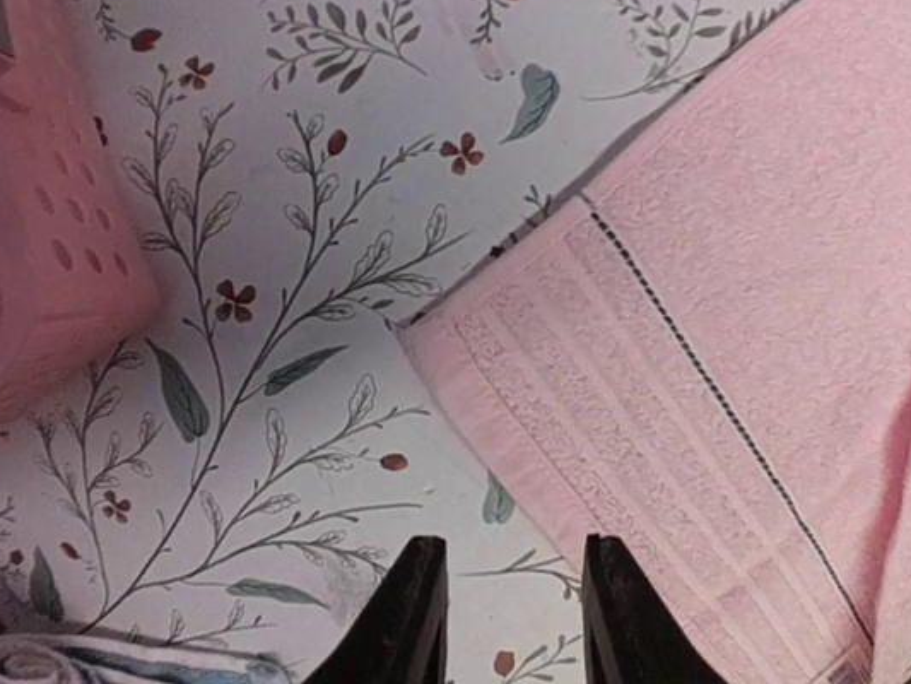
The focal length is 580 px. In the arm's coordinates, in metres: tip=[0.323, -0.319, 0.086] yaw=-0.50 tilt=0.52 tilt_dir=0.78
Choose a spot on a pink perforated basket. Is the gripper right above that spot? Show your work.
Pink perforated basket: at (62, 274)
Spot straight below the gripper: (475, 450)
Offset right in the image ≈ -0.097 m
Offset up in the image ≈ 0.051 m
Image right, in the arm's axes = (cos(yaw), sin(yaw)) = (cos(-0.50), sin(-0.50)) = (0.878, -0.479)
Image up, in the arm's axes = (-sin(yaw), cos(yaw)) = (0.479, 0.878)
Move = offset right × image right + offset up × image up = -0.097 × (0.878, -0.479) + 0.051 × (0.479, 0.878) = (-0.061, 0.091) m
New position = tip + move = (0.323, -0.319) + (-0.061, 0.091) = (0.262, -0.228) m
Length of the move = √((-0.061)² + 0.091²) = 0.110 m
Lined up (within 0.02 m)? 0.110 ≥ 0.02, so no
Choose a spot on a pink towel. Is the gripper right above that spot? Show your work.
Pink towel: at (749, 366)
Spot straight below the gripper: (475, 450)
Offset right in the image ≈ 0.093 m
Offset up in the image ≈ 0.022 m
Image right, in the arm's axes = (cos(yaw), sin(yaw)) = (cos(-0.50), sin(-0.50)) = (0.878, -0.479)
Image up, in the arm's axes = (-sin(yaw), cos(yaw)) = (0.479, 0.878)
Move = offset right × image right + offset up × image up = 0.093 × (0.878, -0.479) + 0.022 × (0.479, 0.878) = (0.092, -0.025) m
New position = tip + move = (0.323, -0.319) + (0.092, -0.025) = (0.415, -0.344) m
Length of the move = √(0.092² + (-0.025)²) = 0.095 m
Lined up (within 0.02 m)? 0.095 ≥ 0.02, so no
